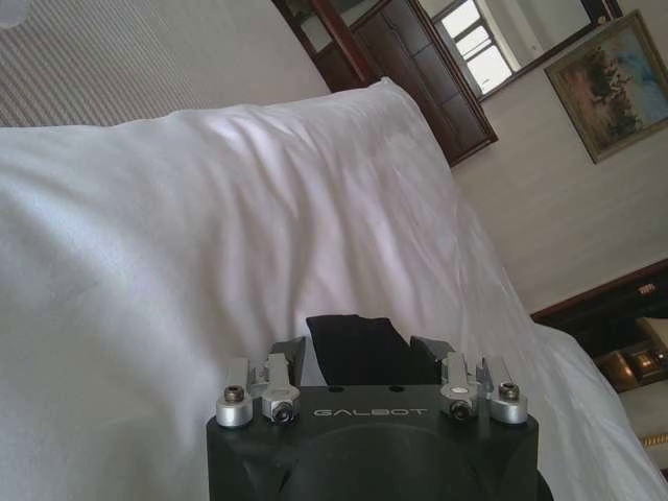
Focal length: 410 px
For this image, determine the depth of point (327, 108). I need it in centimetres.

about 56.0 cm

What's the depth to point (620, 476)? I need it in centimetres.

about 103.7 cm

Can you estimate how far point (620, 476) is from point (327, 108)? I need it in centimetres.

about 115.9 cm

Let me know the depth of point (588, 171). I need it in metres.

about 3.051 m

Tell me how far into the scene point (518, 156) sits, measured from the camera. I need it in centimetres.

about 311.9 cm

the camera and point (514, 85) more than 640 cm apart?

nope

